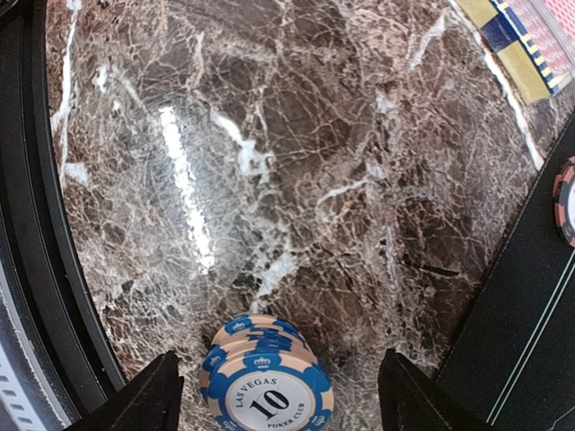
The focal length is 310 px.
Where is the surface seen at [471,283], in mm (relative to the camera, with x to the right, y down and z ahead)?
(78, 27, 107)

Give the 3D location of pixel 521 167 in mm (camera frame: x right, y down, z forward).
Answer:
(103, -21, 102)

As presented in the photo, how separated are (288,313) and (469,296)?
75mm

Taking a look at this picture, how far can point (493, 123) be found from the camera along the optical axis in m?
0.101

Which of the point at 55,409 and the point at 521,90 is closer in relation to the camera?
the point at 521,90

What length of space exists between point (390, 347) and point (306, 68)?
0.368 ft

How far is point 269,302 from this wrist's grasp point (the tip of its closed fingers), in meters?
0.027

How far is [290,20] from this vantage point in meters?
0.102

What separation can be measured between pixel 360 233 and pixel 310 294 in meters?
0.029

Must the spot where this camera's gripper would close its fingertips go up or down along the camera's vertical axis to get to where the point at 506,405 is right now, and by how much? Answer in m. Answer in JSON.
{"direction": "down", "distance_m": 0.047}

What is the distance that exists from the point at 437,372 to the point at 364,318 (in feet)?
0.154

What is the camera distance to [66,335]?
0.116 metres

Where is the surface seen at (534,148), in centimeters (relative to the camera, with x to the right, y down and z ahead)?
(11.2, -3.0, 10.1)

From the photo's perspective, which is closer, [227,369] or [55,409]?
[227,369]

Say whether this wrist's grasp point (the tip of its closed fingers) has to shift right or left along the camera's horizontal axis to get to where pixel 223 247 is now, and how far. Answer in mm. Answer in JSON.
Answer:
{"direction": "left", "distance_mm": 21}

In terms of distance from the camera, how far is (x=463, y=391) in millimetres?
109

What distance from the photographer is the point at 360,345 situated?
0.111 meters

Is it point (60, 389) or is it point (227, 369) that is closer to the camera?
point (227, 369)

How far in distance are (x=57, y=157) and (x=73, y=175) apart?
0.043ft

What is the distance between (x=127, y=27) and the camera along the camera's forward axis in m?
0.104

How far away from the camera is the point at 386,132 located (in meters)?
0.104

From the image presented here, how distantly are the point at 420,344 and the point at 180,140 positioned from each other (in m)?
0.124

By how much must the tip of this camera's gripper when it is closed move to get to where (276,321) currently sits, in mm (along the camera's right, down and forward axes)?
(-1, -13, 15)

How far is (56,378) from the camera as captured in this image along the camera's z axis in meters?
0.119

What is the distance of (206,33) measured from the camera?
104 mm
